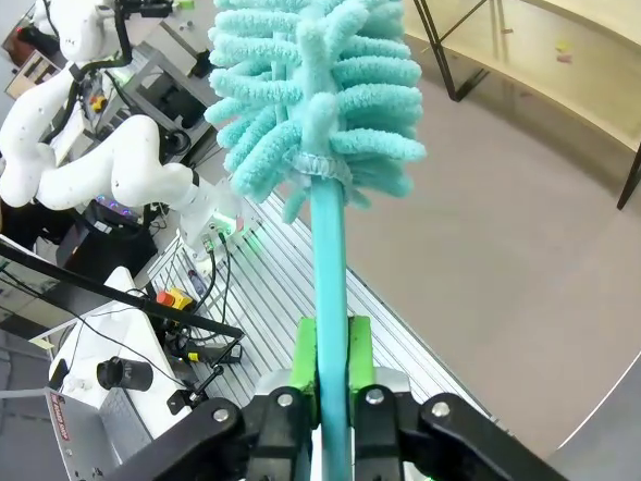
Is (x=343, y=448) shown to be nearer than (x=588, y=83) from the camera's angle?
Yes

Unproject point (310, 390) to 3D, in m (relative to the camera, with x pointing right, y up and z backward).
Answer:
(-0.003, -0.044, -0.110)

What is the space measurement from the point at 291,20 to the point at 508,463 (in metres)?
0.13

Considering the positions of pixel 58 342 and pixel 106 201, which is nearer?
pixel 58 342

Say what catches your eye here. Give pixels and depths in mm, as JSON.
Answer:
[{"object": "duster", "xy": [320, 77], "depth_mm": 105}]

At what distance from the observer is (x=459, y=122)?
2.413ft

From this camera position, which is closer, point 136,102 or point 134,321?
point 134,321

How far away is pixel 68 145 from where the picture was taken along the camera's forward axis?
1.98m

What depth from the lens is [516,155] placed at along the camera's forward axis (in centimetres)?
65.4

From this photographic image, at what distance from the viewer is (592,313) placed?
1.646 feet

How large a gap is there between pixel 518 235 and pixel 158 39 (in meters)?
3.11

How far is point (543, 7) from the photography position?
355 millimetres

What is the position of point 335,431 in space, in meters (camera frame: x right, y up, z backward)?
(0.005, -0.060, -0.114)

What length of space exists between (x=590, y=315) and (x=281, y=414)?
59.5 centimetres

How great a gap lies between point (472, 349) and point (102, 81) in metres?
2.41

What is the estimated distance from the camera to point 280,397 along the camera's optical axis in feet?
0.33

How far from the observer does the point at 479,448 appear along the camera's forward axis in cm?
7.6

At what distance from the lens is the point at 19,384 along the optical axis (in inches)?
115.59
